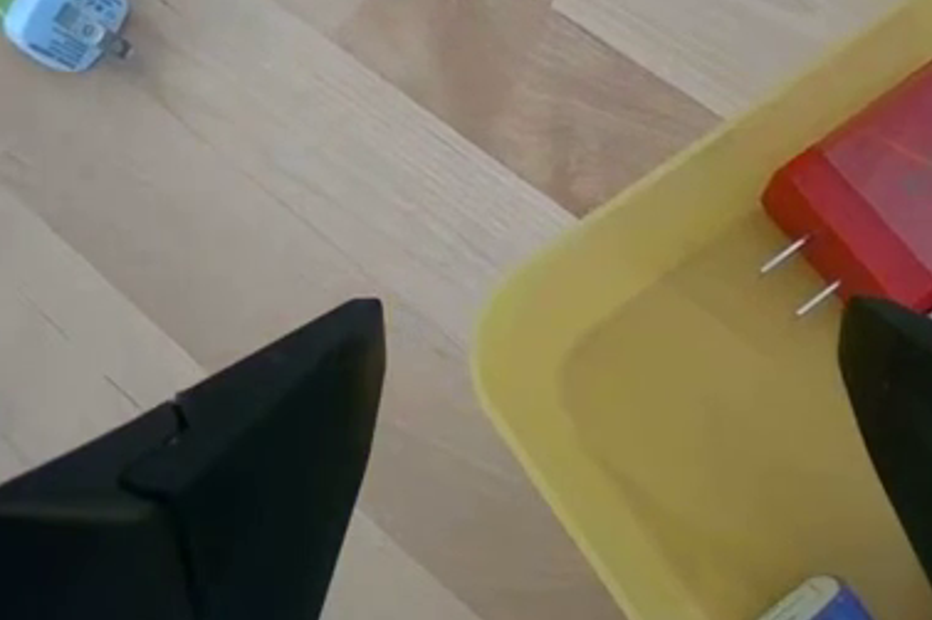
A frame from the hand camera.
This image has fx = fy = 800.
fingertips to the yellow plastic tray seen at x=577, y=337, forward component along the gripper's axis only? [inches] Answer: 3.4 inches
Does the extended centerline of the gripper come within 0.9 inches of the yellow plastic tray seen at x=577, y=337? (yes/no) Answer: no
